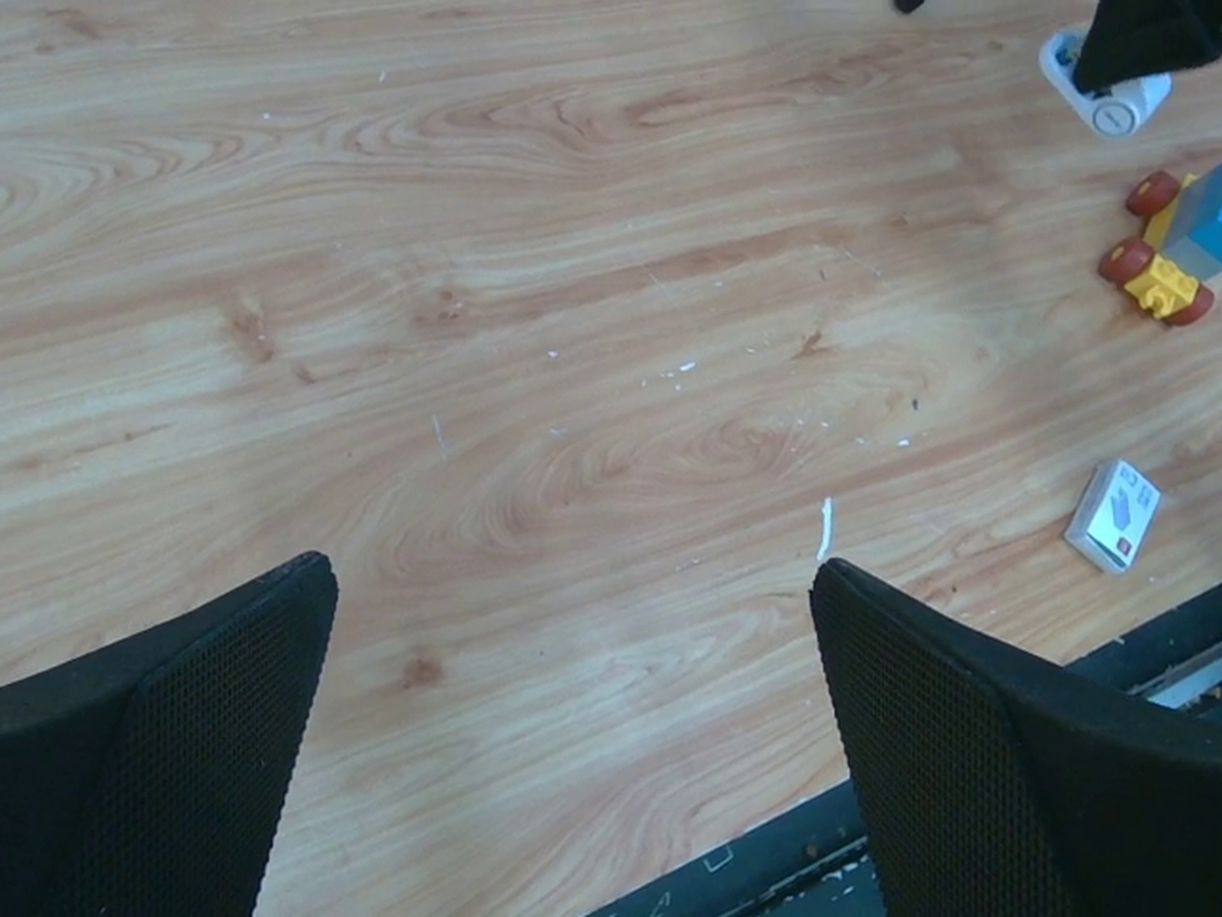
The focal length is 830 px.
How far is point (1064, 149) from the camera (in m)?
0.540
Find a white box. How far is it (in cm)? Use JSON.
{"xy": [1117, 505], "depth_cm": 44.3}
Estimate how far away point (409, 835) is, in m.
0.327
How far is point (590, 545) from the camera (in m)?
0.381
